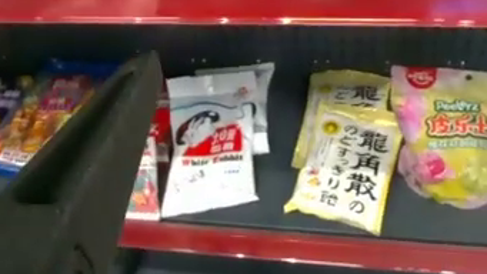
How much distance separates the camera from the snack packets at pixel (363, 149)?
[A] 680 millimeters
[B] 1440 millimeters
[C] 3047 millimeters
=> A
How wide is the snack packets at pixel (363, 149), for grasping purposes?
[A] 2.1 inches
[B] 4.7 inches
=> B
